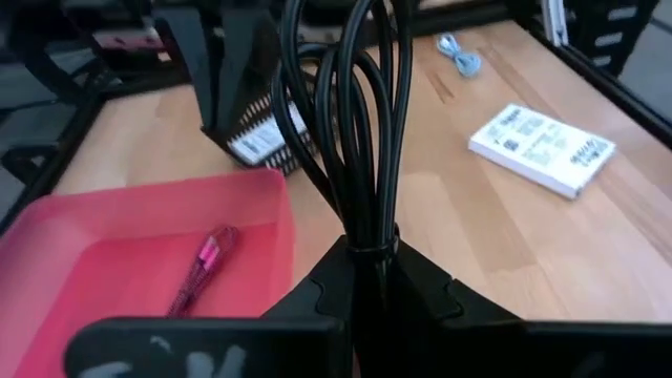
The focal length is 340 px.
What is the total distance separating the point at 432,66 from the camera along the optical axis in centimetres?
51.3

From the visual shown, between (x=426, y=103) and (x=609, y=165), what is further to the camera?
(x=426, y=103)

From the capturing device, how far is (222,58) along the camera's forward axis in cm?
22.0

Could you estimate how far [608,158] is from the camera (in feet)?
1.154

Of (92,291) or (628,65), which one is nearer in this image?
(92,291)

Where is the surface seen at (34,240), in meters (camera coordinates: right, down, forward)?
(-0.288, 0.046, 0.318)

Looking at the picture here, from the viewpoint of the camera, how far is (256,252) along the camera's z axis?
33.3 cm

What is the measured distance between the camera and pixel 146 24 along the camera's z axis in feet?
0.751

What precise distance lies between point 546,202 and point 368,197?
0.306m

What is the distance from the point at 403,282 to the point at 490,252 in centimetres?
25.5

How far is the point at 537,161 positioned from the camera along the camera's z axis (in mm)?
341

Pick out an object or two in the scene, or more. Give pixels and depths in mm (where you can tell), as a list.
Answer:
- black basket (257, 125): 438 mm
- black cable (352, 125)
- maroon cable (202, 267)

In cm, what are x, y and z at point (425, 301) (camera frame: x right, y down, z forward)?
(1.6, 2.1, 6.4)

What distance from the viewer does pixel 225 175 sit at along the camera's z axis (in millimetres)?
314

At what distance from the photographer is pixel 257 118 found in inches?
17.28

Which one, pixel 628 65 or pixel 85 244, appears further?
pixel 628 65

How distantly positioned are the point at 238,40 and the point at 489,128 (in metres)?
0.290

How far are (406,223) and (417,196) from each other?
0.036 meters
